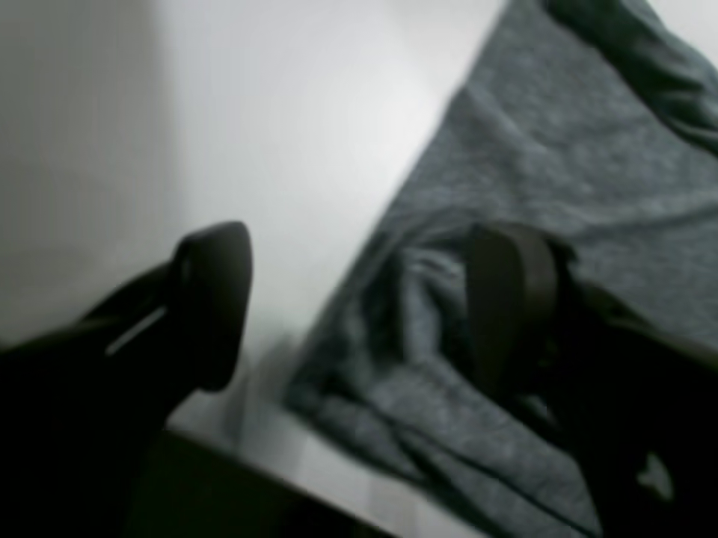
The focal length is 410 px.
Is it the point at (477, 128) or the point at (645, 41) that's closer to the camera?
It looks like the point at (477, 128) is nearer.

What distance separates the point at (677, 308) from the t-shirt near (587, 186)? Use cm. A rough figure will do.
Straight line: 10 centimetres.

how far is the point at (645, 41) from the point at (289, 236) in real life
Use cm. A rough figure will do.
It comes to 23 centimetres.

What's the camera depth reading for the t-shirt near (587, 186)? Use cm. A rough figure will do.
It's roughly 21 centimetres from the lens.

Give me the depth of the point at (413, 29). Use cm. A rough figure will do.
Approximately 19 centimetres.

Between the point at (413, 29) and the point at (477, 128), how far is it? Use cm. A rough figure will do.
About 5 centimetres apart.

